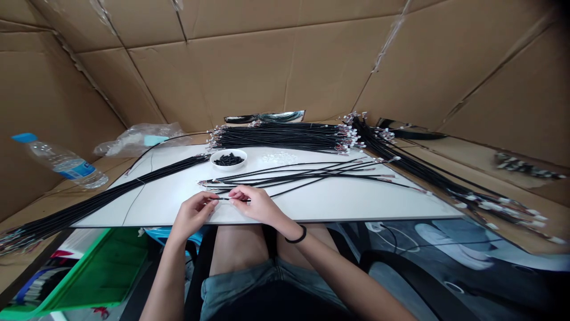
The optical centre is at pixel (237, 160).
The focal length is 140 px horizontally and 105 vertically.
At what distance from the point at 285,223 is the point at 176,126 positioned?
665mm

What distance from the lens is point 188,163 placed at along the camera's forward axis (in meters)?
0.479

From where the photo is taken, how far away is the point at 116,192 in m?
0.392

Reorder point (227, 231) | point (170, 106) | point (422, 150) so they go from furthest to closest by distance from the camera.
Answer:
point (170, 106) > point (422, 150) > point (227, 231)

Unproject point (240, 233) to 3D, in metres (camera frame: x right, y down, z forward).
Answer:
(0.008, 0.254, 0.367)

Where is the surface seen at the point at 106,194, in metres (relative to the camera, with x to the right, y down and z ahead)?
(-0.354, 0.124, 0.380)

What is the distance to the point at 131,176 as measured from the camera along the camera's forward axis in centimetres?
47.6

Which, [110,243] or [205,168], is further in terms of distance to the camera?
[110,243]

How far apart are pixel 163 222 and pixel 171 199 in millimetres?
72

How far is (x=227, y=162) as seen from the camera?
18.41 inches

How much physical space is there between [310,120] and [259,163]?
499 millimetres

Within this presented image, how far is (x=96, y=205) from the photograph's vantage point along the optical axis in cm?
36.7

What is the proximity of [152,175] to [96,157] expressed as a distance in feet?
1.160

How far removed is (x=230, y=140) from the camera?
57.7 centimetres

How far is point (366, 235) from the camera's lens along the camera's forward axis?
77.2 cm

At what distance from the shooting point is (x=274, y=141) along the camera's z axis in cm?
55.2

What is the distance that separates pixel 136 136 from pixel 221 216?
2.274ft

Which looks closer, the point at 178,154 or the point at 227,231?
the point at 227,231

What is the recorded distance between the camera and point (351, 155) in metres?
0.455

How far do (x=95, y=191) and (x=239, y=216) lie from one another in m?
0.439

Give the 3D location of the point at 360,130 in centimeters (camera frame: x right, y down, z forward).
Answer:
(45.7, -14.6, 52.3)

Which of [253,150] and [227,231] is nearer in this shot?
[227,231]

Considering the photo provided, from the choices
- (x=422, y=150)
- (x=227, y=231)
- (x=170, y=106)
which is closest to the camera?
(x=227, y=231)
